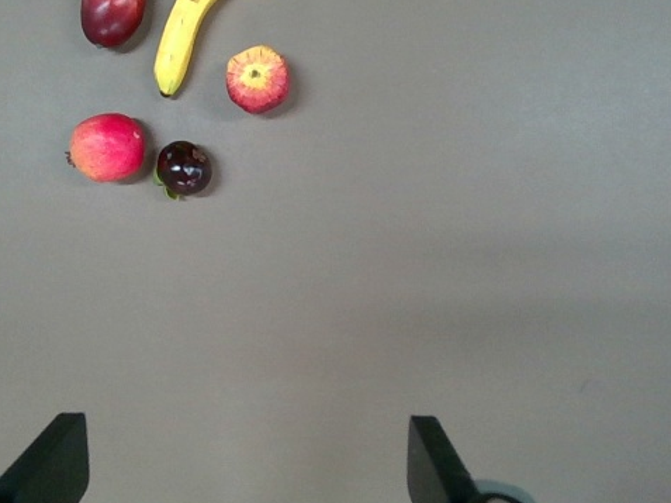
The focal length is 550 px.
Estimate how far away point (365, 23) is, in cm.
60.9
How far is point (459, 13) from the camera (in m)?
0.60
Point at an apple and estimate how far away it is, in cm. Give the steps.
Location: (256, 69)
Edge pixels: (258, 45), (258, 113)
Apparent size = 113 − 45 = 68 px
Actual size ≈ 6.8 cm
Distance from the camera = focal length × actual size ÷ apparent size = 550 × 6.8 ÷ 68 = 55.0 cm
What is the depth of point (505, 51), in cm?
60.4
